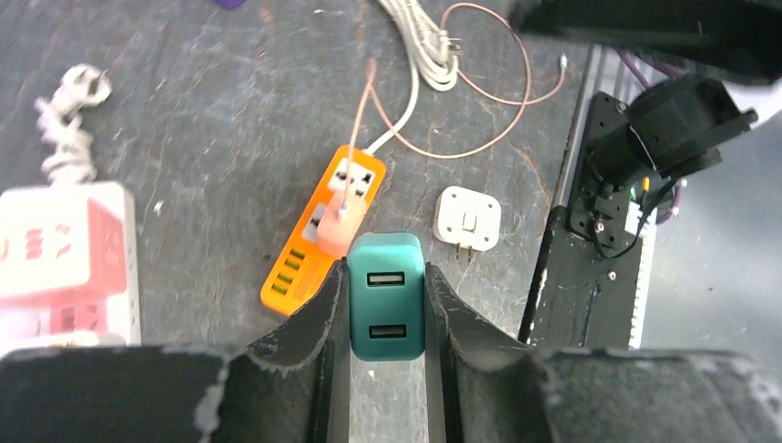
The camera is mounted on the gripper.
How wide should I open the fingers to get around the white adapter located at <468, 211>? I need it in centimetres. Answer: 7 cm
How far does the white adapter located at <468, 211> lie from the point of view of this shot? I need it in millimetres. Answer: 399 mm
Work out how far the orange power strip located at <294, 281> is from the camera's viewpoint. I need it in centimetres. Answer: 32 cm
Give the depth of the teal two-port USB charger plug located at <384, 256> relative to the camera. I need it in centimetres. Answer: 13 cm
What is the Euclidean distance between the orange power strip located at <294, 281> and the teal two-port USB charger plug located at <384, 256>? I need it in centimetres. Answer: 21 cm
